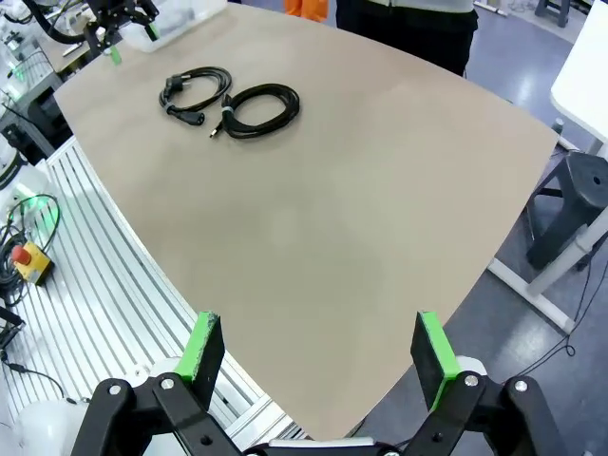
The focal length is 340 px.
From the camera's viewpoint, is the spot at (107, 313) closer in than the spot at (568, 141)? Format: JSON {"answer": true}
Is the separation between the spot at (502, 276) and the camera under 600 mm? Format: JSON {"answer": false}
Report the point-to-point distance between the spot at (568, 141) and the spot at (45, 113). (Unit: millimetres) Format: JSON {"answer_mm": 3830}
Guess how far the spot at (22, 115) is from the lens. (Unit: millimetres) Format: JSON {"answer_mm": 1375}
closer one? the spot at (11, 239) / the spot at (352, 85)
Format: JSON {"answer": "spot at (352, 85)"}
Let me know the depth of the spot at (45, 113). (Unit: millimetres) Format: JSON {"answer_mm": 2174}
